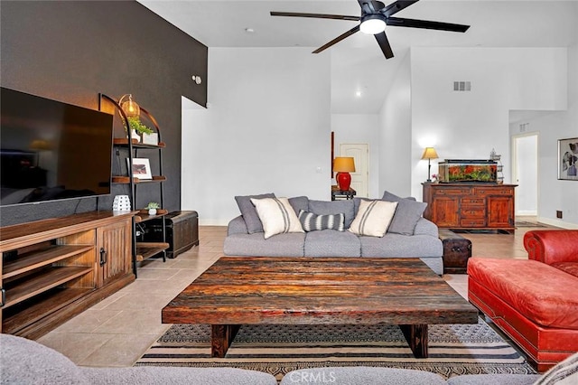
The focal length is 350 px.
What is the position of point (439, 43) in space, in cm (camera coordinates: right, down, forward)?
(276, -273, 636)

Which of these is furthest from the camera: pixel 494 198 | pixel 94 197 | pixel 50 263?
pixel 494 198

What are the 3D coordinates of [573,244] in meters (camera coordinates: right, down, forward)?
(2.10, 0.38, 2.55)

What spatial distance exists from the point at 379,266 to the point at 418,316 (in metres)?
0.77

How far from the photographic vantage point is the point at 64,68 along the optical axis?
3.15 metres

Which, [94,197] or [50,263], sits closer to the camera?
[50,263]

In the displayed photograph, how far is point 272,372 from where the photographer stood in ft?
5.97

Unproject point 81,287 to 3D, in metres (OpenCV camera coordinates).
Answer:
(-1.66, 0.76, 2.78)

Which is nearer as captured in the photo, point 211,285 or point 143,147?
point 211,285

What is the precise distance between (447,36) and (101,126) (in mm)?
5641

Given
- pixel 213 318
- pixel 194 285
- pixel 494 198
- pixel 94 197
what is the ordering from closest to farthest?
pixel 213 318, pixel 194 285, pixel 94 197, pixel 494 198

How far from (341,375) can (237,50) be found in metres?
6.63

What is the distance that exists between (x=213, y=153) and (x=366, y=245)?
13.9ft

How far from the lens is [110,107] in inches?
148

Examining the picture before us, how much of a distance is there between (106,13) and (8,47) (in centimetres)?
140

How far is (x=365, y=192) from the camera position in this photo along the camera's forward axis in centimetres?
1121

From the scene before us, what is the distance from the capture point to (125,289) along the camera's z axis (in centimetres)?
315

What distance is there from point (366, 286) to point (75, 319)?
2.08m

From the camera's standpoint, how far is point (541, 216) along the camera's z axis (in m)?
7.32

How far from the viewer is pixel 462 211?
610 centimetres

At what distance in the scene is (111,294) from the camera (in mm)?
2996

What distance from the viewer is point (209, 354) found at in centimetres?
201

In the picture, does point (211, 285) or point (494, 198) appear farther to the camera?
point (494, 198)
